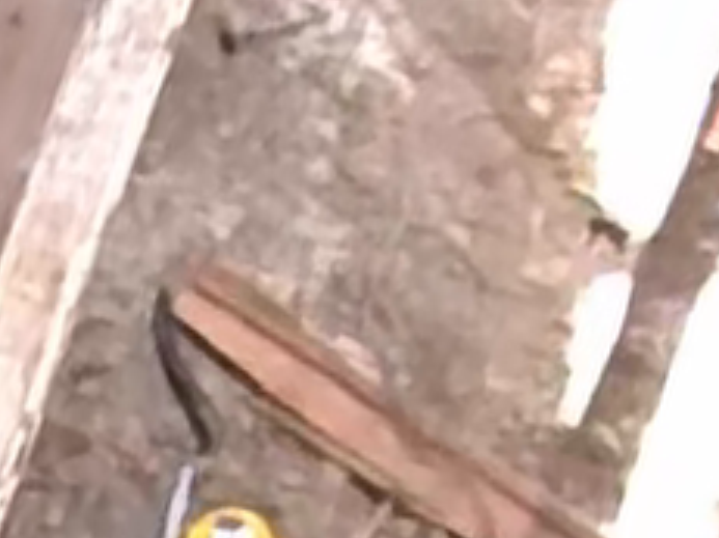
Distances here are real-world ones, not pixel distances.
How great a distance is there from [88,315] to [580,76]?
1.081 ft

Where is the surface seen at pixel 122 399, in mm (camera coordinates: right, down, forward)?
(-135, 75, 1263)

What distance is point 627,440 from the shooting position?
1.279 metres

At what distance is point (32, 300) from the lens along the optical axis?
120.5 centimetres

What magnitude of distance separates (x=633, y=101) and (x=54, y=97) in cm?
35.1

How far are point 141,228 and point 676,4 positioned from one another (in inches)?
14.00

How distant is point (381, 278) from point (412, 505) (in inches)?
5.33

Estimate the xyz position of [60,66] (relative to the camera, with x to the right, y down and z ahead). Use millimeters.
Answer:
(-168, -114, 1246)

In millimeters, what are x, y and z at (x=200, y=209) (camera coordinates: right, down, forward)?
(-93, -35, 1296)

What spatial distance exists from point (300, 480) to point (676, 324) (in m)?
0.236

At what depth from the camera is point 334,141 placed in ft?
4.333

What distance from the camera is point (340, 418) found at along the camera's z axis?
1.271m

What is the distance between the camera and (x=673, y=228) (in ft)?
4.323

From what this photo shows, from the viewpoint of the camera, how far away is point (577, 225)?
4.355 feet

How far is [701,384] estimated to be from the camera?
129.8 centimetres

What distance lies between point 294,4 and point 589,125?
0.190 meters

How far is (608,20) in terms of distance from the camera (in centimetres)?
136.5

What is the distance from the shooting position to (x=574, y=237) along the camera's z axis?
4.347 feet
